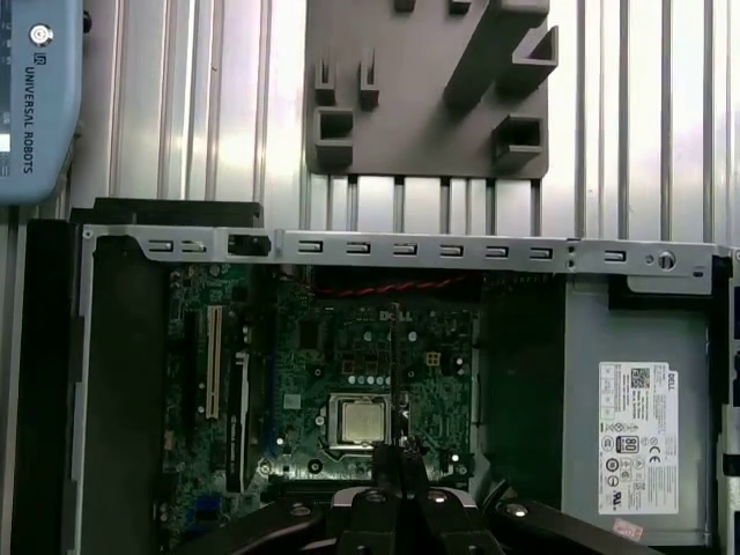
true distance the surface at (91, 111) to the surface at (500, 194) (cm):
35
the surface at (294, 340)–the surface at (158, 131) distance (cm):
21
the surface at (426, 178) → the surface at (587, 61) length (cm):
18
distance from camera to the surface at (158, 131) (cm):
38
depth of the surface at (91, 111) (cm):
38
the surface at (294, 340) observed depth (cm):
37
